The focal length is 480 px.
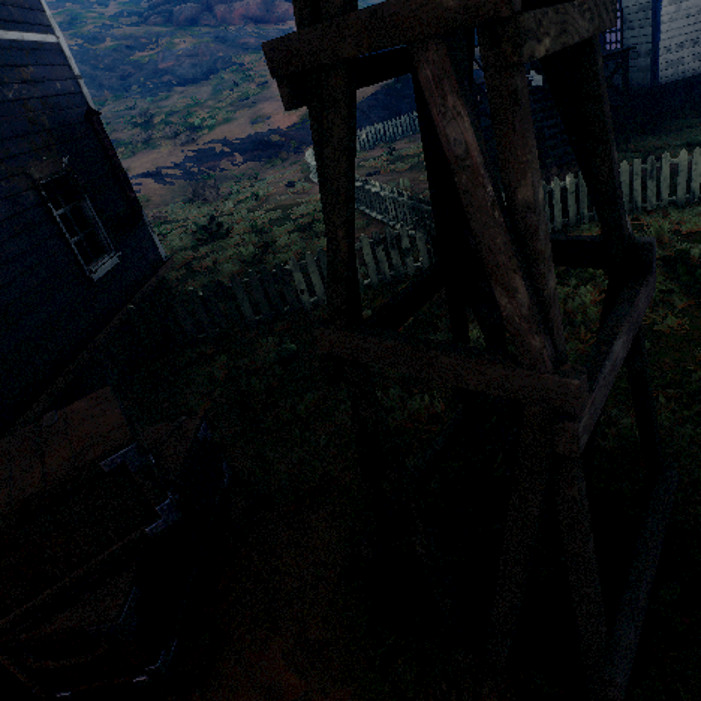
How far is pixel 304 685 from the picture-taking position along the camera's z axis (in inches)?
134

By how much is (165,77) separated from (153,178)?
17.8m

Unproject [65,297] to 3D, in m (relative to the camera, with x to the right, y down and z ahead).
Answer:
(-3.88, -0.80, 6.89)

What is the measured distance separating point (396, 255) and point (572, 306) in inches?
130

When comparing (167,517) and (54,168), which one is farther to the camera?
(54,168)

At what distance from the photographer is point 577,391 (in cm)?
178

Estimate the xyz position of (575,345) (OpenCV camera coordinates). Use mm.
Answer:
(2808, -99, 5747)

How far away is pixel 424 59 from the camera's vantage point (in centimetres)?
154

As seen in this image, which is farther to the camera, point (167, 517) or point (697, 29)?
point (697, 29)

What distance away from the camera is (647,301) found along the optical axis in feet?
8.43

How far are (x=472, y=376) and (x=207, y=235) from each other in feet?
44.5

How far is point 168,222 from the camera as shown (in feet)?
59.8

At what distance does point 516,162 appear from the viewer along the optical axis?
1580 millimetres

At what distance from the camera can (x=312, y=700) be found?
3334 mm

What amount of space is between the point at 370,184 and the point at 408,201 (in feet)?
7.42

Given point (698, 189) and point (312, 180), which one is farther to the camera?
point (312, 180)

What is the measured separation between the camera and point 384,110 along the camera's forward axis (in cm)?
2384

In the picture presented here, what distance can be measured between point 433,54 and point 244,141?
26833 mm

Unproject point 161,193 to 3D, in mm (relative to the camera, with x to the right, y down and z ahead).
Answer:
(-8898, -7601, 22887)

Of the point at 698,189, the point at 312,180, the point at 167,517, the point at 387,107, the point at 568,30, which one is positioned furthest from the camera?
the point at 387,107

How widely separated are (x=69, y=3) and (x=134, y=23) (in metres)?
9.98

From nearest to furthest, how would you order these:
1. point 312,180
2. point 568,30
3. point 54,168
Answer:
point 568,30 < point 54,168 < point 312,180

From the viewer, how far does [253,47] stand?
125 ft
